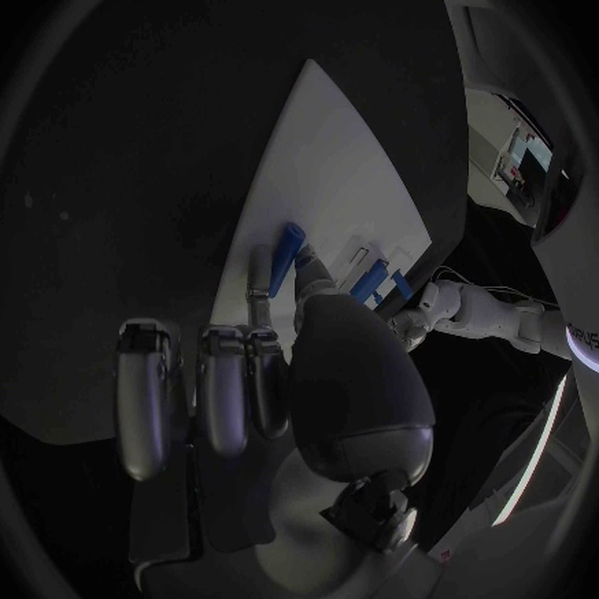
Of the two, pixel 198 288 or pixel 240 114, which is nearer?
pixel 240 114

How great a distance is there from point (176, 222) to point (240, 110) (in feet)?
0.190

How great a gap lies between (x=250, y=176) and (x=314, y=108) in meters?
0.046

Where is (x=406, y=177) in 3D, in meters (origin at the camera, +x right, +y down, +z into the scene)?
(0.109, -0.098, 0.155)

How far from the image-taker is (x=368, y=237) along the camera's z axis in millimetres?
190

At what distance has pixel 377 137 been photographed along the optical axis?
4.27 inches

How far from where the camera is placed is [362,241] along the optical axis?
19.0cm

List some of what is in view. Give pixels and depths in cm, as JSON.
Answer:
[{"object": "blue stub", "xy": [291, 252], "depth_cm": 12.4}]

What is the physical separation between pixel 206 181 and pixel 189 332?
4.49 inches

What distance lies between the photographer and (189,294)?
0.123 meters

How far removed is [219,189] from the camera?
0.087 metres

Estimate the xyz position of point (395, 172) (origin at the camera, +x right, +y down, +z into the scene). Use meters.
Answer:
(0.088, -0.093, 0.142)

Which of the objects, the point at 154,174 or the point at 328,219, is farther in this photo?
the point at 328,219

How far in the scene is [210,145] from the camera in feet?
0.228

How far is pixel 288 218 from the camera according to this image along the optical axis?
121 mm

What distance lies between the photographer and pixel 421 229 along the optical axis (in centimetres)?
26.0

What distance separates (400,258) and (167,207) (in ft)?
0.994
